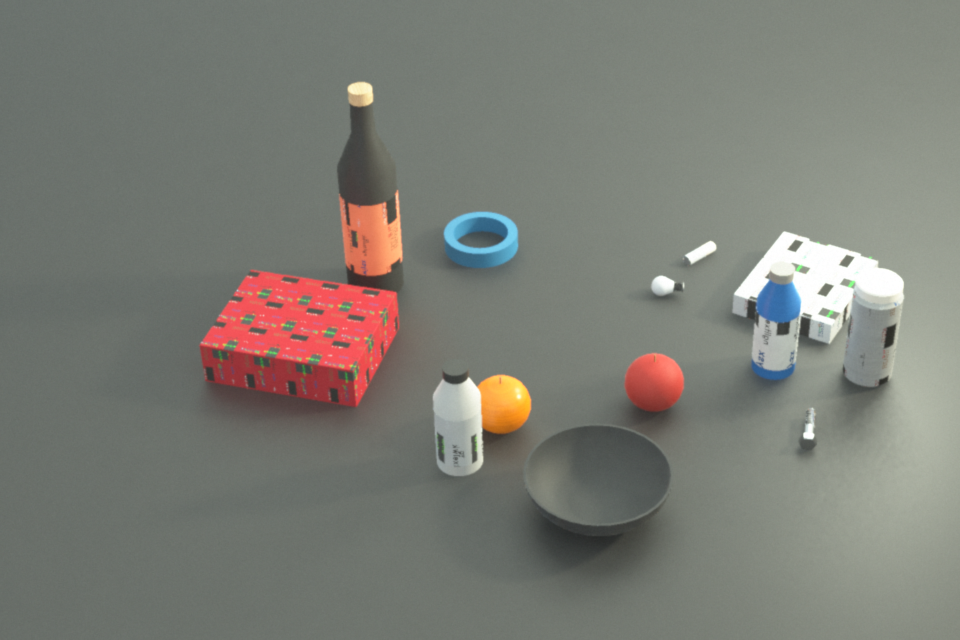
<question>What's the straight distance from the battery @ 699,253 over to the bottle @ 369,201 in m? Tell me briefly.</question>
<answer>approx 0.46 metres</answer>
<question>Let me know the depth of the battery @ 699,253. (in m) Tell me briefly.</question>
<answer>Approximately 2.33 metres.</answer>
<question>ok so the spot at pixel 243,423 and the spot at pixel 857,86, which one is further away from the camera in this shot
Tell me briefly.</question>
<answer>Probably the spot at pixel 857,86.</answer>
<question>The spot at pixel 364,271 or the spot at pixel 668,107, farther from camera? Tell me briefly.</question>
<answer>It's the spot at pixel 668,107.</answer>
<question>What is the distance between the camera and the bottle @ 369,201 in m? Tell me briefly.</question>
<answer>2.20 metres or so.</answer>
<question>Can you tell if the spot at pixel 876,251 is closer to the camera than the spot at pixel 516,93? Answer yes or no.</question>
<answer>Yes</answer>
<question>Estimate depth: the spot at pixel 290,363. (in m) Tell me briefly.</question>
<answer>The spot at pixel 290,363 sits about 2.10 metres away.</answer>
<question>Q: distance between the spot at pixel 364,271 and the spot at pixel 668,107 in m? Tell me briefly.</question>
<answer>Roughly 0.66 metres in a straight line.</answer>
